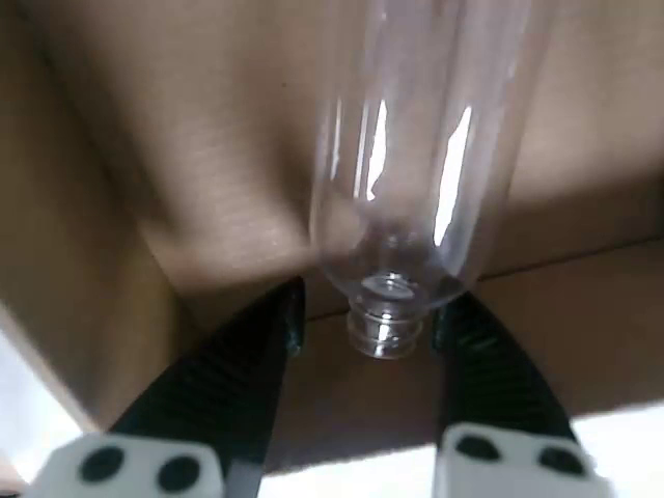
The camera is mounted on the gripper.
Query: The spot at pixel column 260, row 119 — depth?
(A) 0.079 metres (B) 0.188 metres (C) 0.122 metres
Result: (C) 0.122 metres
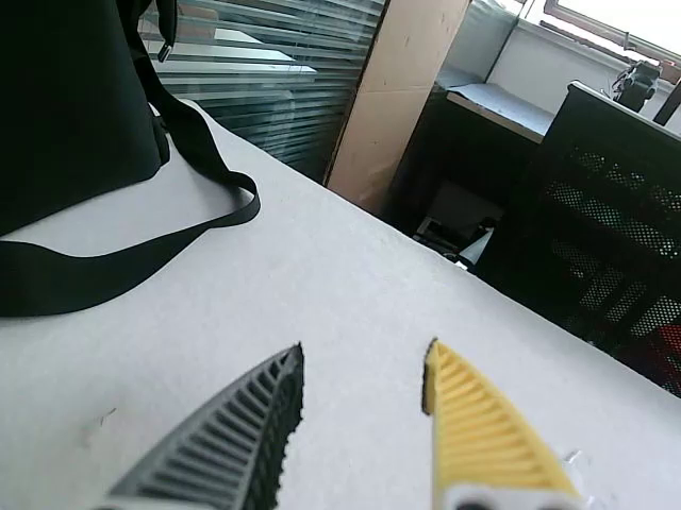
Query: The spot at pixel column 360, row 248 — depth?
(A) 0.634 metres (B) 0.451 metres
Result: (B) 0.451 metres
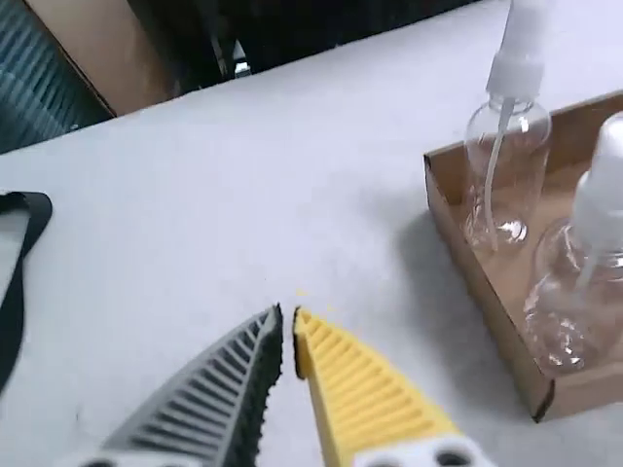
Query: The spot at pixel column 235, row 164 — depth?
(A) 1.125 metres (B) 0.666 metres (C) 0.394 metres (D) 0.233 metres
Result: (C) 0.394 metres
